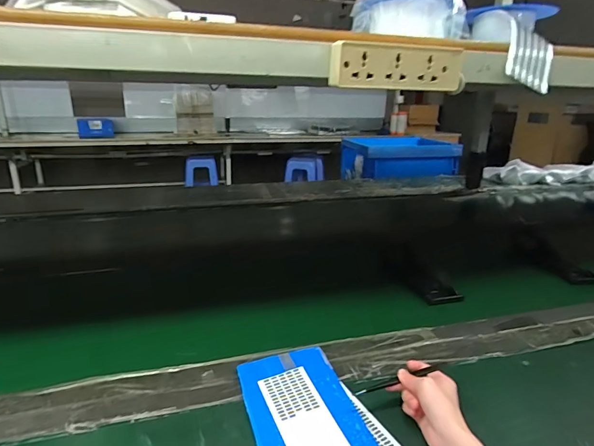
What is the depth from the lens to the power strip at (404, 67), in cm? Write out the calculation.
Edges: (330, 62), (462, 68)
Real size across the line of sight ≈ 16.4 cm
Size in the image = √((462 - 330)² + (68 - 62)²) = 132 px
Focal length ≈ 370 px
Depth = focal length × real size / size in the image = 370 × 16.4 / 132 = 46.0 cm
